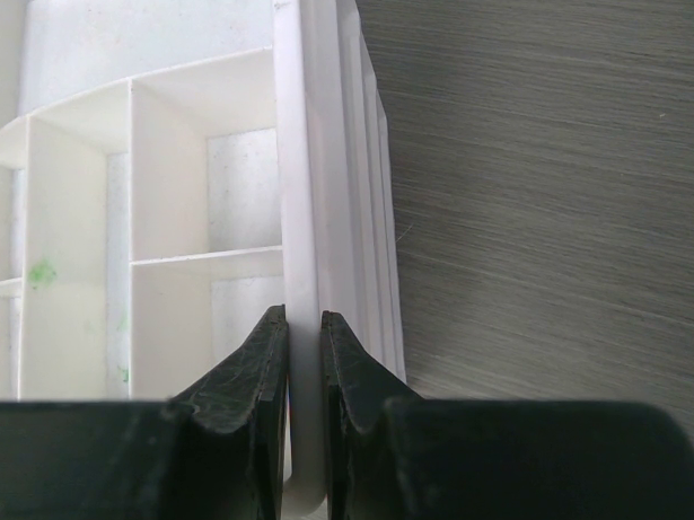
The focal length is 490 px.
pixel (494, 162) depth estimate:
14.8 inches
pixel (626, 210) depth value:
13.9 inches
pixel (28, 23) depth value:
9.0 inches
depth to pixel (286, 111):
5.2 inches
